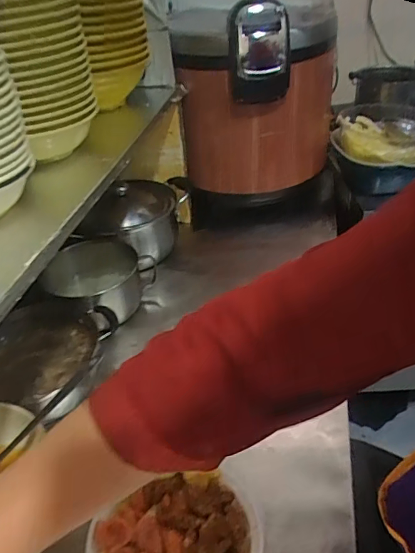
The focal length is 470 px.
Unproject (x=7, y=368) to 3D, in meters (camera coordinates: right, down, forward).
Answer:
(-0.294, 0.136, 0.692)

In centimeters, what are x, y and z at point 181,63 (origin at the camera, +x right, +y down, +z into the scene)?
(-4.9, -39.8, 86.7)

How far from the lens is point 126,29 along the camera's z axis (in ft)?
2.360

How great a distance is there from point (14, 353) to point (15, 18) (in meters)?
0.445

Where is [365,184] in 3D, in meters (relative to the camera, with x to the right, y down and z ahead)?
(0.351, -0.206, 1.042)

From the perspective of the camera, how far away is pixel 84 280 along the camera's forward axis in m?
0.852

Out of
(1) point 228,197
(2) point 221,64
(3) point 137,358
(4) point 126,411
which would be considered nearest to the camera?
(4) point 126,411

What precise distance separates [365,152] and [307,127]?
13.2 cm

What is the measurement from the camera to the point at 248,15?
79.2 cm

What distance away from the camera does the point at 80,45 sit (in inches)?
23.52

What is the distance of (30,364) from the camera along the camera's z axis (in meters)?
0.702

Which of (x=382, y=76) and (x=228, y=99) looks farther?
(x=382, y=76)

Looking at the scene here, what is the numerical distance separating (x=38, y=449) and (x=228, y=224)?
0.803 m

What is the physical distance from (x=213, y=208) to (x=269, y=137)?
7.30 inches

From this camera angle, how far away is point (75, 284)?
2.778ft

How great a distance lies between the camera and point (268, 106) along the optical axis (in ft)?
2.865

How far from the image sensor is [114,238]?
0.841 metres

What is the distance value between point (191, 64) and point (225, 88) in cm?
7.9

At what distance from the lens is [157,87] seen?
2.854 feet

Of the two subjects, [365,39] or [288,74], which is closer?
[288,74]

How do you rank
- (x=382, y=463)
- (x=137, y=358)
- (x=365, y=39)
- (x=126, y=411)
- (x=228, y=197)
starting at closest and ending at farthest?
(x=126, y=411) → (x=137, y=358) → (x=382, y=463) → (x=228, y=197) → (x=365, y=39)

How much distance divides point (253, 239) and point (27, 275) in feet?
1.865

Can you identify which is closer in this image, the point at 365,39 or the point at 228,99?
the point at 228,99
